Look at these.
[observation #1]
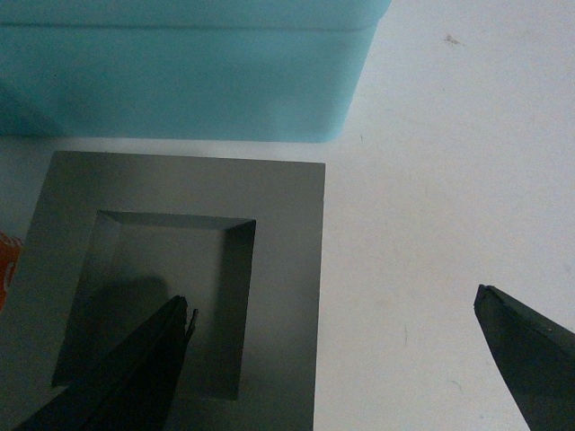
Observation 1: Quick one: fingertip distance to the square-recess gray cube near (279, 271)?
1.4 cm
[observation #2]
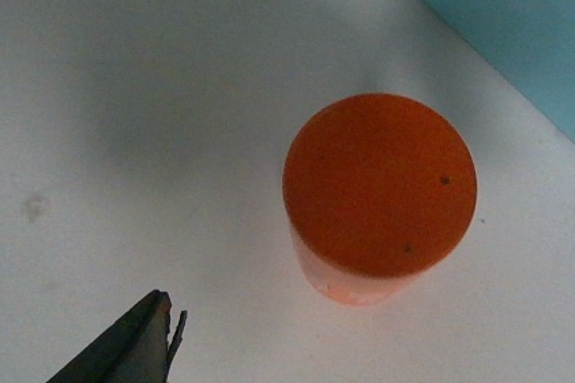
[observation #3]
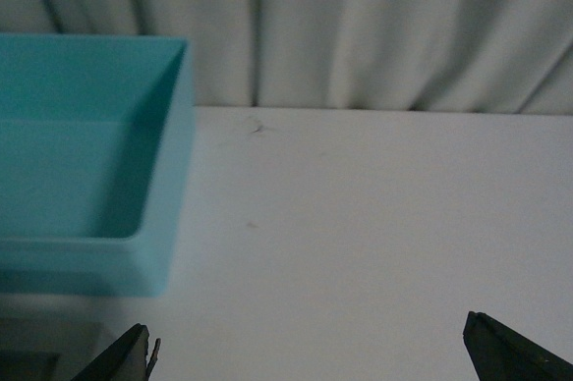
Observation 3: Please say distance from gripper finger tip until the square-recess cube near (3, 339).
21.9 cm
